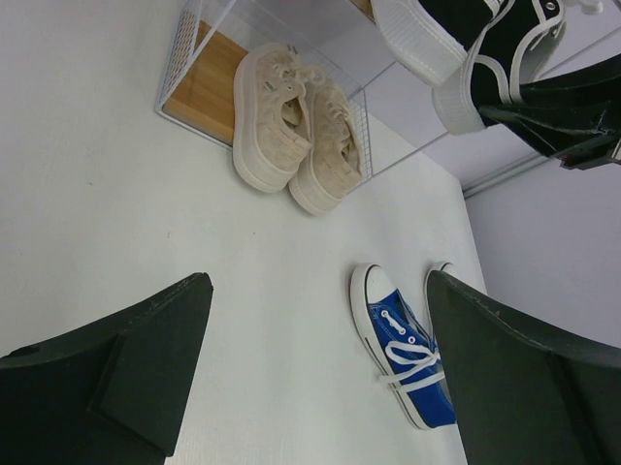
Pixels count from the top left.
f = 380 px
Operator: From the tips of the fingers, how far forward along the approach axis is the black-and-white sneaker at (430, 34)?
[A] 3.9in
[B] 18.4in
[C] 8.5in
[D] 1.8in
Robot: C
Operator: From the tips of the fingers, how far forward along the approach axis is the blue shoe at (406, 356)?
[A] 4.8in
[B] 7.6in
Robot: A
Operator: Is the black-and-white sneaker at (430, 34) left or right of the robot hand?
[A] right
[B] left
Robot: A
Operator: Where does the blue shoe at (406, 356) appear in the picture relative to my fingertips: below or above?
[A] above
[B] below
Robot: B
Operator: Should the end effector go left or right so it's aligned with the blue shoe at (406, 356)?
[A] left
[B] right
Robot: B
